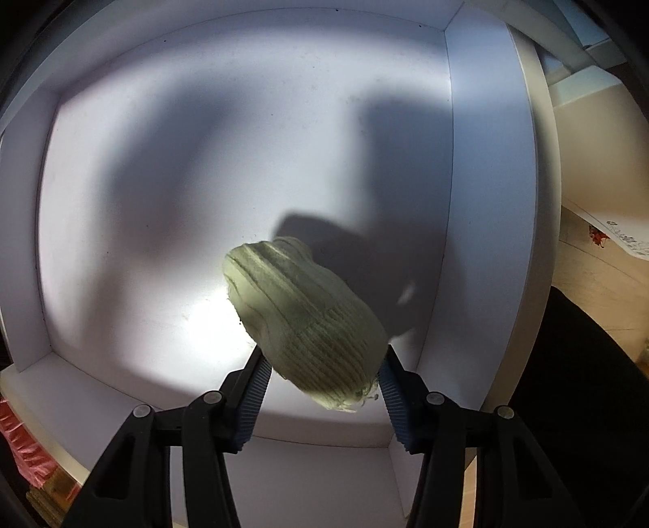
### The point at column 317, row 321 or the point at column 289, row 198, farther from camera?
the point at column 289, row 198

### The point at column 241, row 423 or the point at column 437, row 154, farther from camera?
the point at column 437, row 154

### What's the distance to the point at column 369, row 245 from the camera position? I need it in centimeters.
approx. 12.9 centimetres

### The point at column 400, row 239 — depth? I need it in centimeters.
approx. 12.8 centimetres

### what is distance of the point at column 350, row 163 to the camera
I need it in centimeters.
approx. 11.7 centimetres

